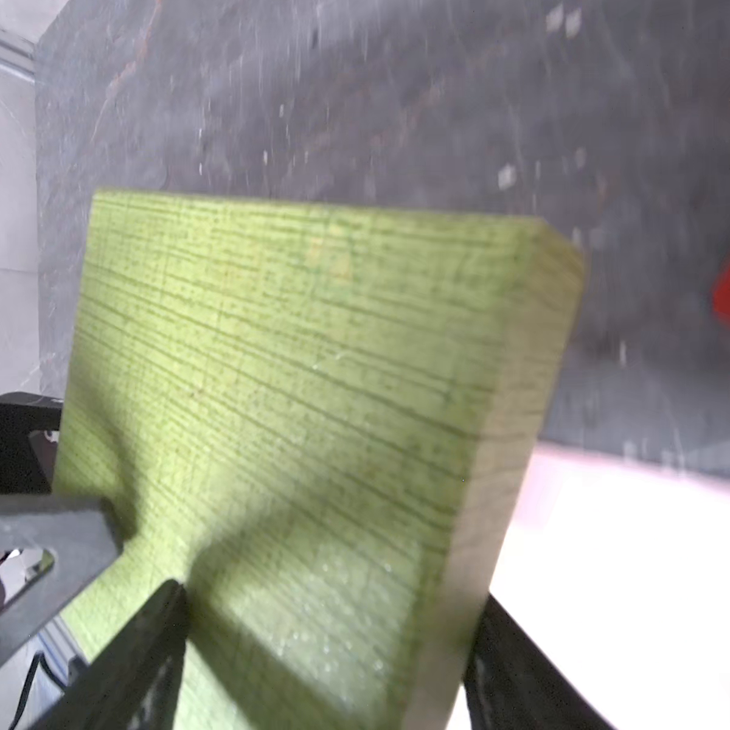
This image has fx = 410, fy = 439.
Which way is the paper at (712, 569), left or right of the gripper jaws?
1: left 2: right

2

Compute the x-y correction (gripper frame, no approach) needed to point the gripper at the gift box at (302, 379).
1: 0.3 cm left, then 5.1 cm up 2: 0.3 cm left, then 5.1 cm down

1

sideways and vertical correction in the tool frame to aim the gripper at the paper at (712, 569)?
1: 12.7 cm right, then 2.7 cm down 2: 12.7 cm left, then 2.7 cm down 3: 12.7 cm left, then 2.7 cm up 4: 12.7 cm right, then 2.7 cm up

1

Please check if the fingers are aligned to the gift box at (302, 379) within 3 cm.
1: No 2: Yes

1

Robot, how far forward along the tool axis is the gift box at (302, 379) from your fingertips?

0.5 cm

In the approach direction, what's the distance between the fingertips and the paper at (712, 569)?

2.7 cm

